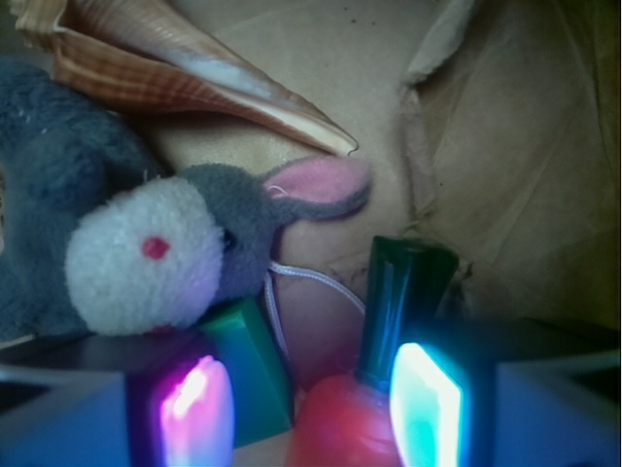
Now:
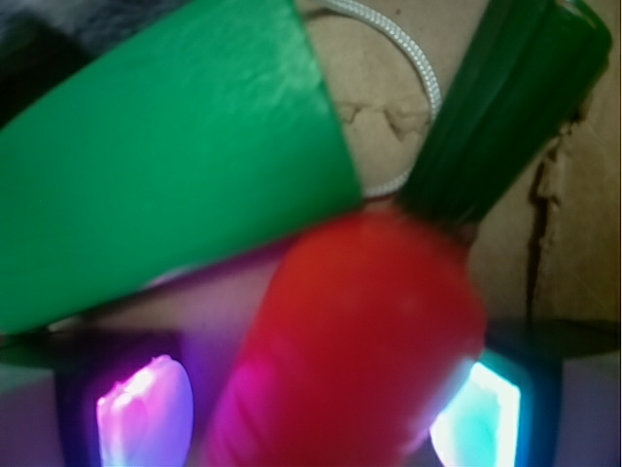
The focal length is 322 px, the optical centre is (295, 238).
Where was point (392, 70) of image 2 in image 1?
[330, 235]
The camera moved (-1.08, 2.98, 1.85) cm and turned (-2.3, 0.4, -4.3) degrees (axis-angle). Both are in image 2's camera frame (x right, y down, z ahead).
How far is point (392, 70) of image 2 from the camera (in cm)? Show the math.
Match in image 1: (330, 235)
Lens distortion: small
Corrected for the turn = (330, 235) rotated by (2.3, -0.4, 4.3) degrees = (328, 225)
Parallax in y = 225 - 70 = 155 px
Pixels from centre = 225 - 238 = -13 px
Depth = (focal length × move down - pixels from centre × move ahead) / parallax = (322 × 2.98 - (-13) × 1.85) / 155 = (959.56 - (-24.05)) / 155 = 983.61 / 155 = 6.3 cm
